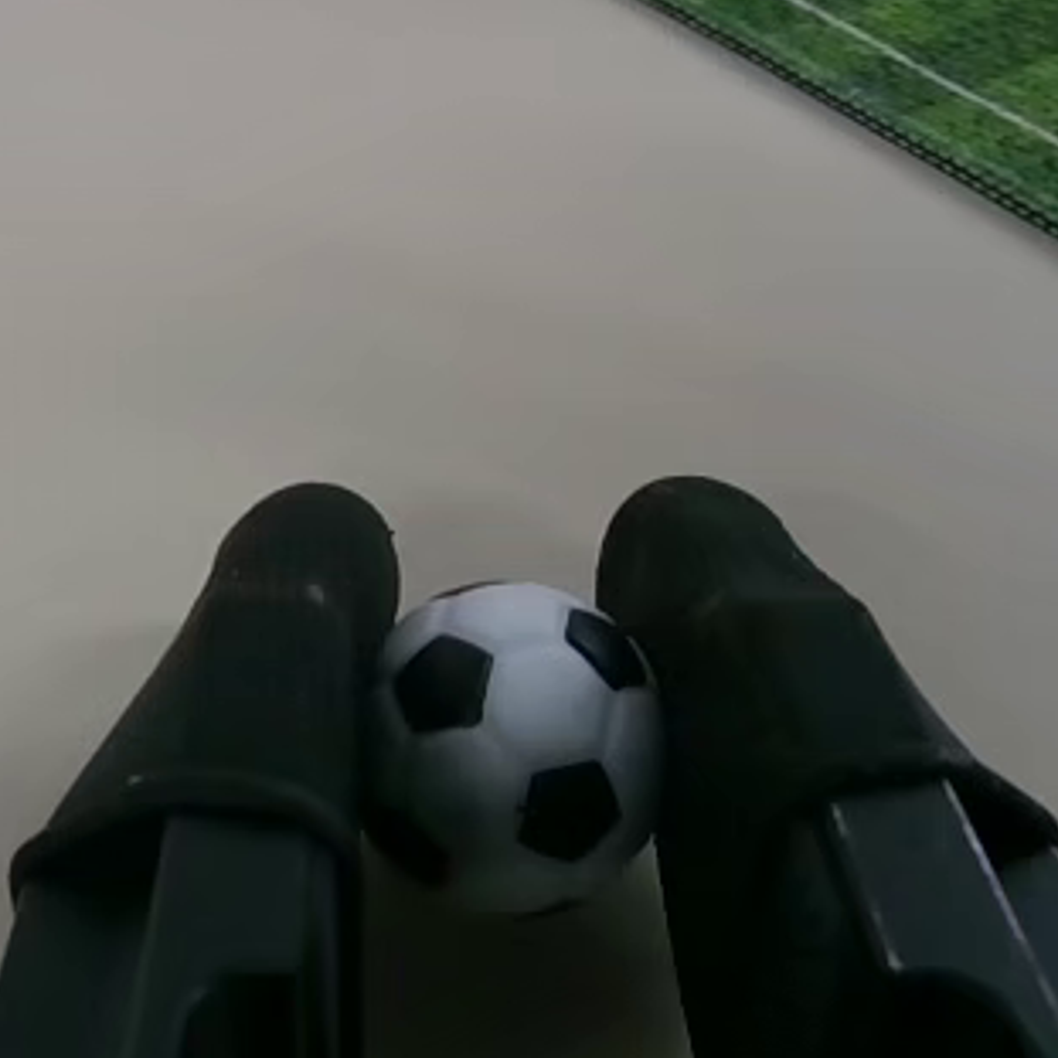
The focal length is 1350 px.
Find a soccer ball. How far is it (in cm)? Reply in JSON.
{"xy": [505, 739], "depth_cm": 7.8}
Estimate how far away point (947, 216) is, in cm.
15.9
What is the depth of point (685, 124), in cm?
17.4
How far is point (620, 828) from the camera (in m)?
0.079
